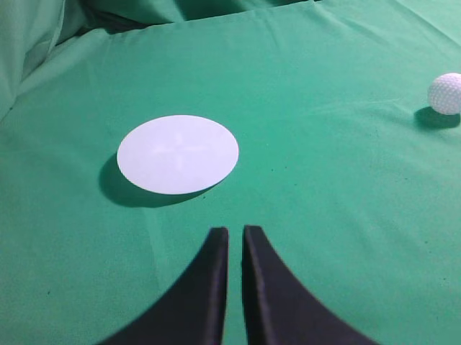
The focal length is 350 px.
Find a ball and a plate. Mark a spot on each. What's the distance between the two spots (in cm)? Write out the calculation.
Ball: at (445, 93), depth ~ 33.1 cm
Plate: at (177, 154), depth ~ 34.6 cm
Offset in the image plane ~ 25.7 cm
Depth offset = 34.6 - 33.1 = 1.5 cm
Straight-line distance = sqrt(offset in the image plane**2 + depth offset**2) = sqrt(25.7**2 + 1.5**2) = 25.7 cm
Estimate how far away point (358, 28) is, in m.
0.55
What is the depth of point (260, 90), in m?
0.44
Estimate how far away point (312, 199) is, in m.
0.29
